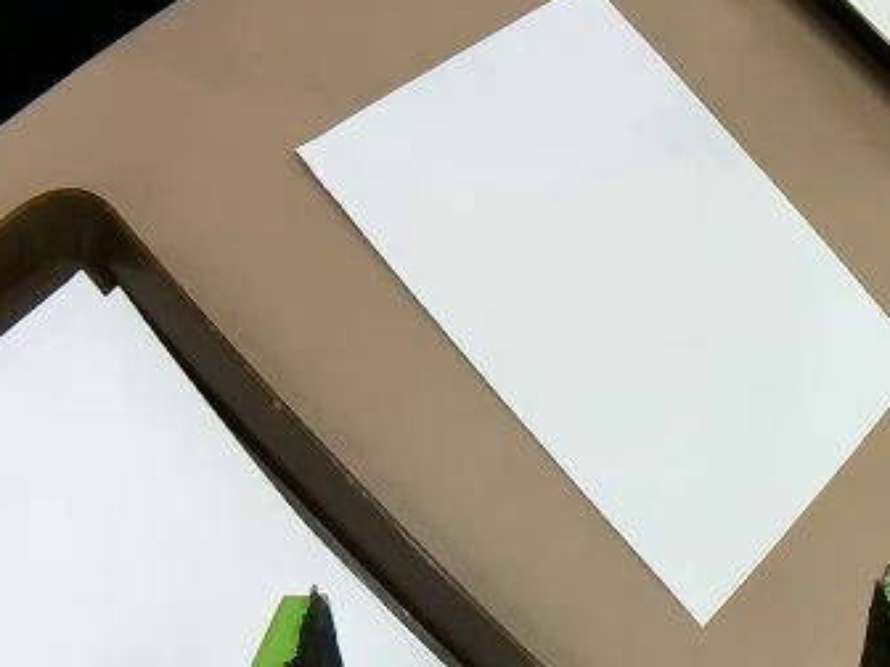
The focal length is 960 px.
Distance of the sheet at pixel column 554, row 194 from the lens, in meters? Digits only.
0.480

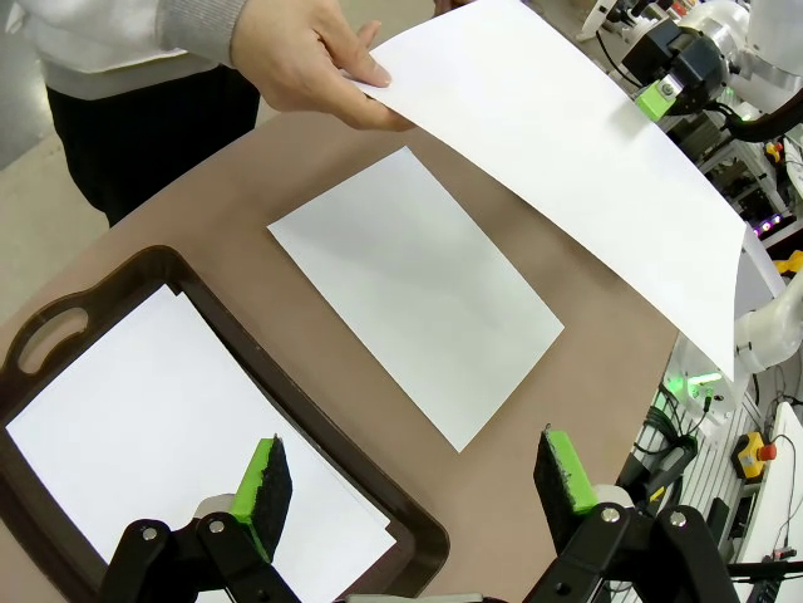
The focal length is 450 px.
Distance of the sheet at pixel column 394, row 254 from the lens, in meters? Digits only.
0.481

